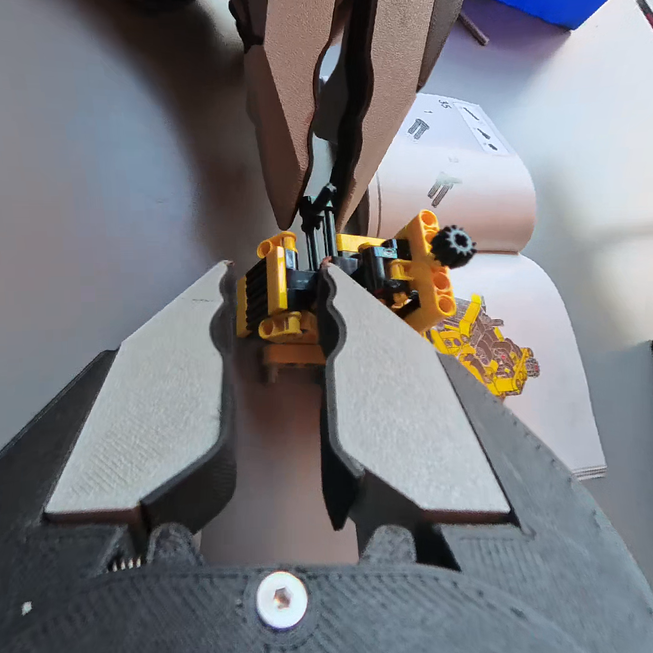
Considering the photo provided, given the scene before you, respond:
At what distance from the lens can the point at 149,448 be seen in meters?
0.070

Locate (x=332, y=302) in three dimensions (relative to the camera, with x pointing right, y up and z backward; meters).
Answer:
(0.001, 0.007, -0.113)

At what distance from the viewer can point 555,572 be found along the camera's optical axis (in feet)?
0.203

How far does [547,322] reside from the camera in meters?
0.227

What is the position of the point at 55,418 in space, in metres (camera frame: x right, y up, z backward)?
(-0.050, -0.017, -0.073)

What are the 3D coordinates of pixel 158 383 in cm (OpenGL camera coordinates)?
(-3.4, -1.1, -8.3)

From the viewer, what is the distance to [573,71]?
0.368 m

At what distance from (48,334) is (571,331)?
239 mm

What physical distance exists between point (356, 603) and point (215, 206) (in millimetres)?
176

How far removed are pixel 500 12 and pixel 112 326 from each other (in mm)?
405

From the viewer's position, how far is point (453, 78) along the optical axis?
0.994 ft

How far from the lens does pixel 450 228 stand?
0.442 feet

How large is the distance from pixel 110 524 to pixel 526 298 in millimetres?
217

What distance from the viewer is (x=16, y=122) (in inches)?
6.69

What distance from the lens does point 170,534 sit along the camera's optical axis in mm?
58

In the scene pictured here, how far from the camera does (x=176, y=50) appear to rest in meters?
0.219
